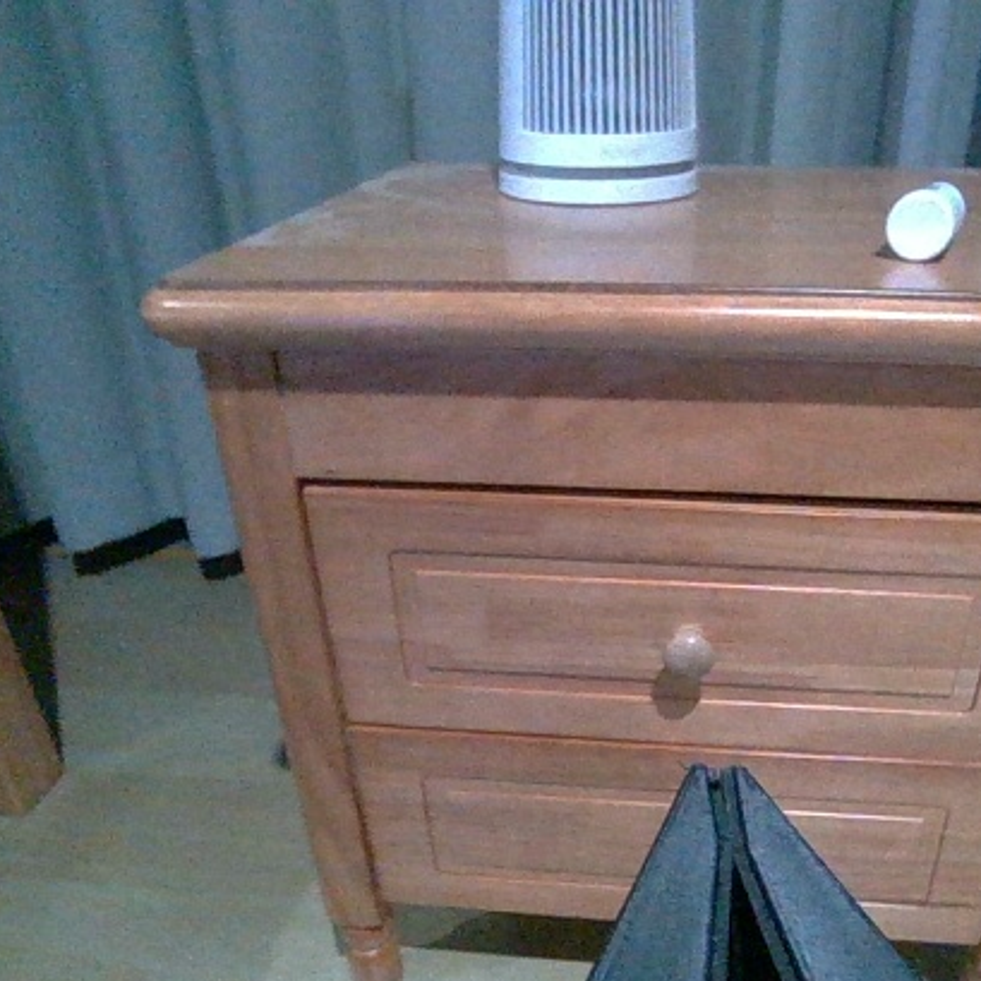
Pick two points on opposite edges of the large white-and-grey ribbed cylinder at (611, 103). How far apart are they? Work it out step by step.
Physical size ≈ 12.2 cm
Opposite edges: (500, 103), (696, 103)
Size in pixels = 696 - 500 = 196 px
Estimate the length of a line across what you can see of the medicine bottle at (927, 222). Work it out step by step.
Physical size ≈ 3.2 cm
Opposite edges: (895, 201), (953, 240)
Size in pixels = √((953 - 895)² + (240 - 201)²) = 70 px
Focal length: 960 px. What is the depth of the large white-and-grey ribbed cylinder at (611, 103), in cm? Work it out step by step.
Distance = focal length · physical size / size in pixels = 960 · 12.2 / 196 = 59.8 cm
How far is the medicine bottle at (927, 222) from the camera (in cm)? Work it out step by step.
Distance = focal length · physical size / size in pixels = 960 · 3.2 / 70 = 43.9 cm
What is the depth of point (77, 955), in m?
0.73
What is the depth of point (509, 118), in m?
0.59
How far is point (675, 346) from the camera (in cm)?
40.1
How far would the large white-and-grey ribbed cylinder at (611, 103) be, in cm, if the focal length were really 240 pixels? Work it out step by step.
Distance = focal length · physical size / size in pixels = 240 · 12.2 / 196 = 14.9 cm
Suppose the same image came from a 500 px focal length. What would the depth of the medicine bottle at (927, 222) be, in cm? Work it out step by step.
Distance = focal length · physical size / size in pixels = 500 · 3.2 / 70 = 22.9 cm
